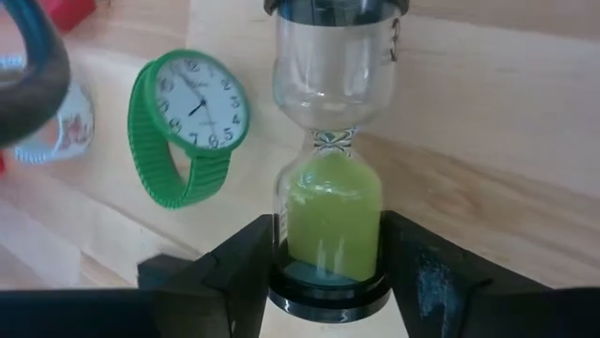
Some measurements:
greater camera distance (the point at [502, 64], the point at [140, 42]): The point at [140, 42].
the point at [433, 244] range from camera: 79 millimeters.
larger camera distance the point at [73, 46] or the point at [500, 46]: The point at [73, 46].
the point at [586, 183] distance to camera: 94 millimeters.
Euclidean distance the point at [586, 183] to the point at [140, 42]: 204 millimeters.
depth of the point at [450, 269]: 65 millimeters.
